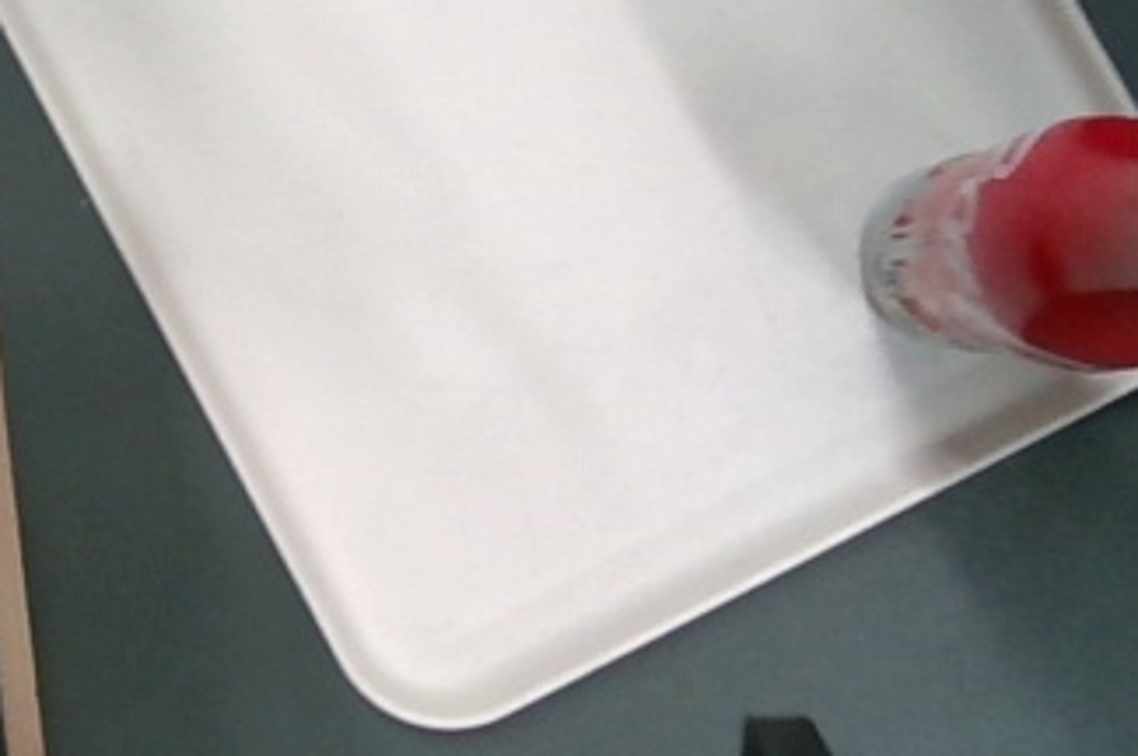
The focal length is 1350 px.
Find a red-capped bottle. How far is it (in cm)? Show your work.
Pixel: (1094, 243)
Opposite edges: (1132, 120), (1132, 365)
Span in the image = 365 - 120 = 245 px
Physical span ≈ 4.8 cm
Depth = focal length · physical span / span in the image = 1350 · 4.8 / 245 = 26.4 cm
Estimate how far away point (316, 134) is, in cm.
40.4
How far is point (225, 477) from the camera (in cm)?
40.7
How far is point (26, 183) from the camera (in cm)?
41.3
